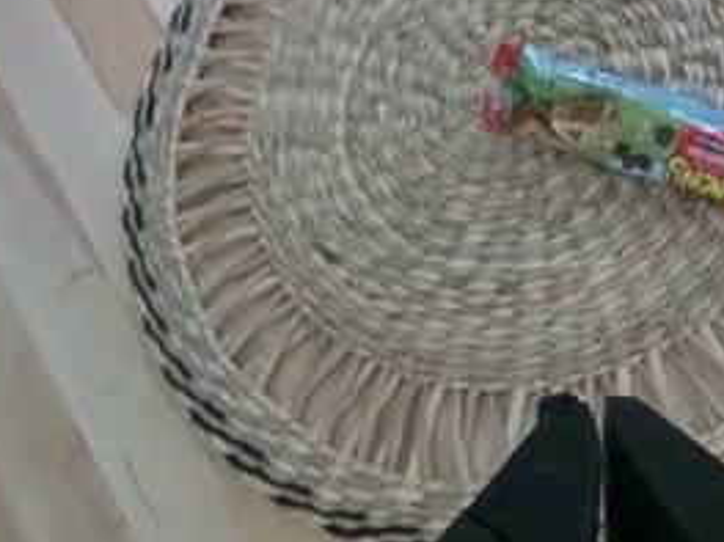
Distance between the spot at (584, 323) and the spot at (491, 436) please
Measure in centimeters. Just about 5.4 centimeters.
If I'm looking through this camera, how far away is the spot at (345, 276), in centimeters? The camera is 37.3 centimeters from the spot at (345, 276).
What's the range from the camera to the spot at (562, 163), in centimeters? About 34.6 centimeters from the camera.
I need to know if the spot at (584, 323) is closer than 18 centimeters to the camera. No.
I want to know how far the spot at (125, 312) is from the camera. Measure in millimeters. Somewhere near 420 millimeters.
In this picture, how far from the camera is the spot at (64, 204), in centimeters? 45.7 centimeters.
